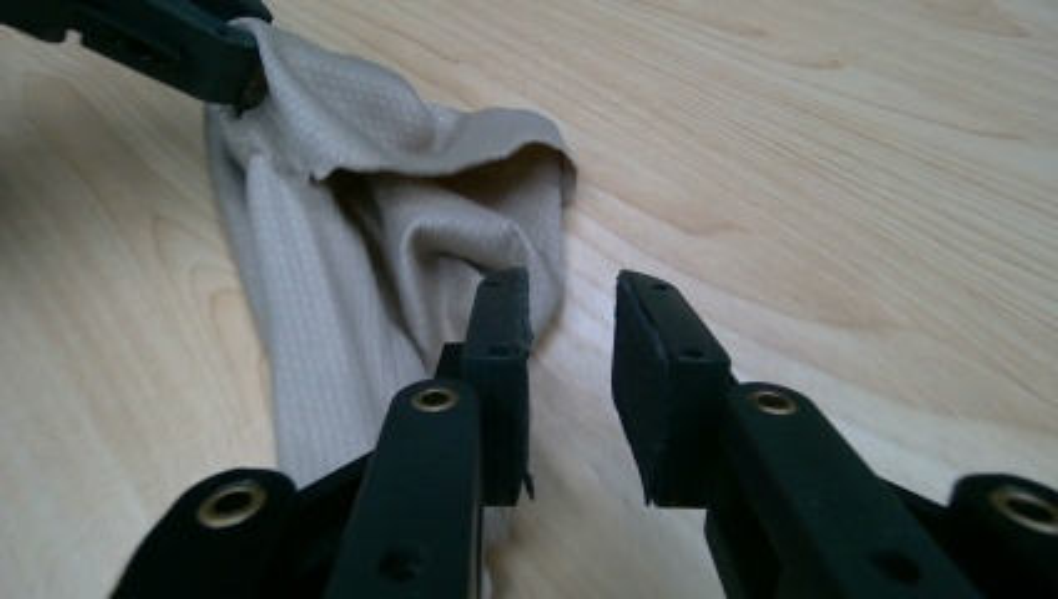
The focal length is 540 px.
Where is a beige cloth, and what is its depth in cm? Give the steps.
Location: (390, 195)
Edge pixels: (239, 260), (572, 181)
Apparent size = sqrt((572 - 239)^2 + (260 - 181)^2) = 342 px
True size ≈ 11.2 cm
Distance from the camera = focal length * true size / apparent size = 540 * 11.2 / 342 = 17.7 cm
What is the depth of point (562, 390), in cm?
14.7
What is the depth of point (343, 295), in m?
0.145
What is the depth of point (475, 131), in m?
0.180
